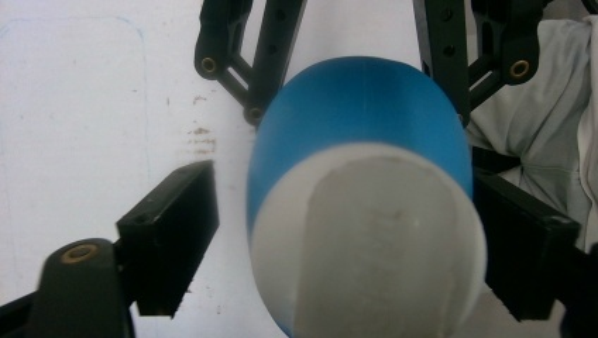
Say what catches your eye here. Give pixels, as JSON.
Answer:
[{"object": "bottle", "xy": [367, 196]}]

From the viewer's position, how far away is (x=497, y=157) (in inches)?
19.43

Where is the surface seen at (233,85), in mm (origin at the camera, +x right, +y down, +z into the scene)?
(-23, -30, 111)

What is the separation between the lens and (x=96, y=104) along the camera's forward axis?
330 millimetres

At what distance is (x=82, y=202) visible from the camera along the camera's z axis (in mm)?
345

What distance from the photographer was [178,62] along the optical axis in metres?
0.315

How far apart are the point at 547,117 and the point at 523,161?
0.077 meters

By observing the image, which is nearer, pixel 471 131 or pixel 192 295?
pixel 192 295

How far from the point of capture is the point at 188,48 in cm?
31.2

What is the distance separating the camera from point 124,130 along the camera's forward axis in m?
0.330

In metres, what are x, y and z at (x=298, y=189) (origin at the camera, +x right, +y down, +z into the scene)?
(0.000, 0.005, 0.067)

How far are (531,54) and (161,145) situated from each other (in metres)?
0.320

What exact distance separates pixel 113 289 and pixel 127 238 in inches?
0.60

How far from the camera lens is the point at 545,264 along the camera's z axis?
0.065 meters

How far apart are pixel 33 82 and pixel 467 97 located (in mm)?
427

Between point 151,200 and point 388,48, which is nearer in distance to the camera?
point 151,200

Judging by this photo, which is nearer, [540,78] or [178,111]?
[178,111]

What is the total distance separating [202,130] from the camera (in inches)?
12.59
